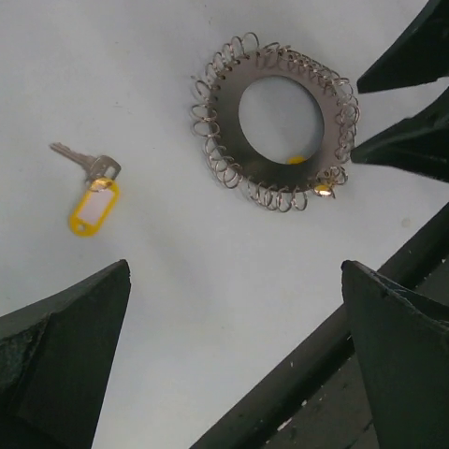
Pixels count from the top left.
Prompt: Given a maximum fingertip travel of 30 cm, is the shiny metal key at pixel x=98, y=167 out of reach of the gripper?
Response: No

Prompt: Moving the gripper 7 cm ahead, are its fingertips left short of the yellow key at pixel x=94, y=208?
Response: Yes

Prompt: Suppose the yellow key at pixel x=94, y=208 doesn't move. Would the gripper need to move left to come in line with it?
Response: Yes

